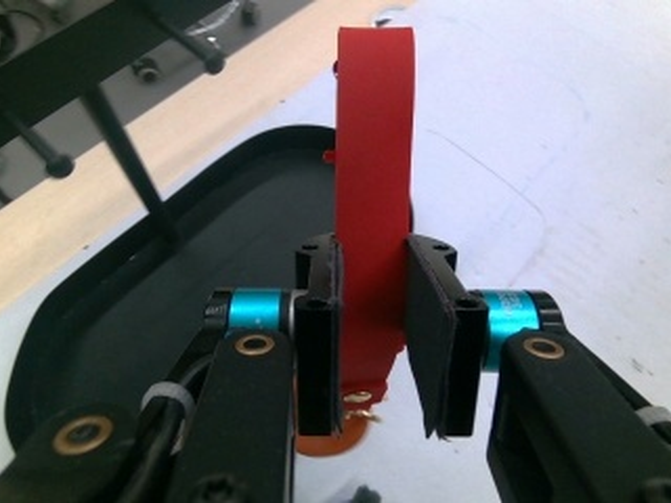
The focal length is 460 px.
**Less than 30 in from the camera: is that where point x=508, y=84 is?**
yep

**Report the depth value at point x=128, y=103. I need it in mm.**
approx. 1157 mm

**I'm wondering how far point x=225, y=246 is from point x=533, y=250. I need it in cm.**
approx. 23.4 cm

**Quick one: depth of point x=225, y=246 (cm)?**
approx. 33.5 cm

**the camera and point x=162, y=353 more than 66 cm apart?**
nope

